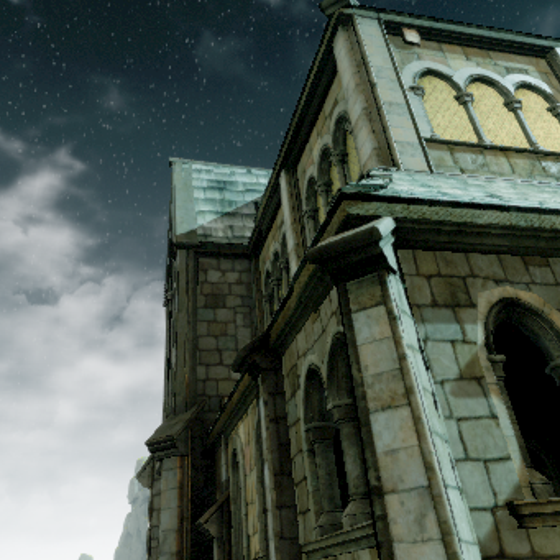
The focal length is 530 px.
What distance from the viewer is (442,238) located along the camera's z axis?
18.2 feet

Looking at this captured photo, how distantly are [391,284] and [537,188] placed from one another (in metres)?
3.99

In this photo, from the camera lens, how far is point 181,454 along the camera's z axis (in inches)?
518

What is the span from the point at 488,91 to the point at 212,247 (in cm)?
951

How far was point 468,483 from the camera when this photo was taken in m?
4.57

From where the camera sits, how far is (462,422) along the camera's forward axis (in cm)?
479

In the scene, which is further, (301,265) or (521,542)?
(301,265)

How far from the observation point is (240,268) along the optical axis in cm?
1659

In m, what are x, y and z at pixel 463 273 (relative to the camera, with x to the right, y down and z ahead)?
(1.91, -0.11, 5.60)

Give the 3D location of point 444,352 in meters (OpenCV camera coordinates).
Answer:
(1.51, 0.62, 5.08)

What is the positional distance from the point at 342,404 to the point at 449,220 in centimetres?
232

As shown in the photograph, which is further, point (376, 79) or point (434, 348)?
point (376, 79)

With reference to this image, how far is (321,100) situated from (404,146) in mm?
3621

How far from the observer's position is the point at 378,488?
4.30 m

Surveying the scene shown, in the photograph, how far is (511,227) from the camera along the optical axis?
5.68 metres

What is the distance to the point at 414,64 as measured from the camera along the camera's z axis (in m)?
9.08

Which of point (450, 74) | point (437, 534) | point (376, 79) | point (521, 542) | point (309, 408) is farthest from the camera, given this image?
point (450, 74)

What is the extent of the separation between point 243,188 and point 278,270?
20.3 ft

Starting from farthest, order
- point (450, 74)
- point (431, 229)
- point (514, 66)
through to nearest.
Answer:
point (514, 66), point (450, 74), point (431, 229)

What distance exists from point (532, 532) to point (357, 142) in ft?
18.9

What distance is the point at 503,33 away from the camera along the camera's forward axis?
10055 millimetres

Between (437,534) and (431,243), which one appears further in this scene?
(431,243)

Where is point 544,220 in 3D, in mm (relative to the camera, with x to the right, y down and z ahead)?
(2899, -684, 5824)
